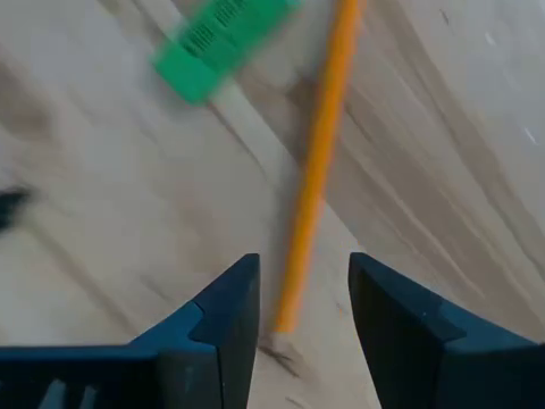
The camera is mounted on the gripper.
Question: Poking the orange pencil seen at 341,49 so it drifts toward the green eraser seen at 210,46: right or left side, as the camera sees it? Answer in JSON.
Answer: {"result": "right"}

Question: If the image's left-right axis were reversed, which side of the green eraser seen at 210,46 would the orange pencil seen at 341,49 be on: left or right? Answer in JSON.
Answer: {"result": "left"}

